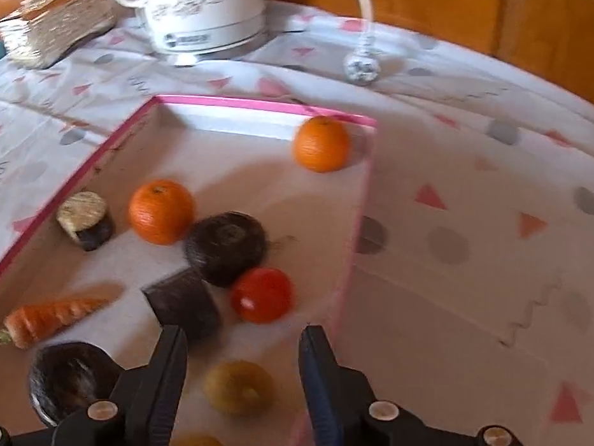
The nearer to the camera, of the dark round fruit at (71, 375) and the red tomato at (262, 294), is the dark round fruit.
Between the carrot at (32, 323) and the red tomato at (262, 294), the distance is 12 cm.
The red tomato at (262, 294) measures 3 cm across.
